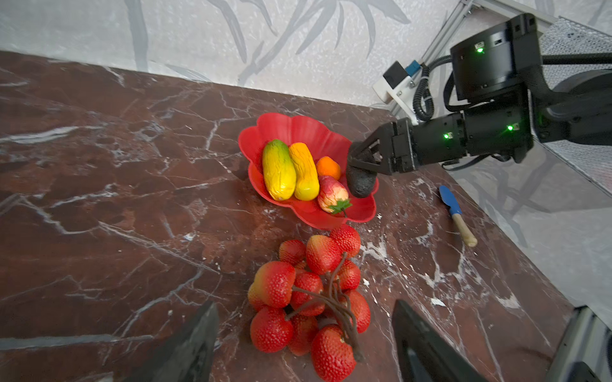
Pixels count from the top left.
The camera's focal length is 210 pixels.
whats closer to the camera the avocado at [362, 181] or the blue scoop at [448, 198]
Answer in a sentence.

That's the avocado.

How far into the scene is the red fruit at [331, 195], counting from the camera? Answer in a sentence.

It's about 339mm away.

Tell me the distance between the red fruit at [331, 195] and the avocado at [362, 181]. Tell me briefly.

Straight line: 57mm.

The point at [395, 186] is how far from the camera? Tell me briefly.

Roughly 518mm from the viewpoint.

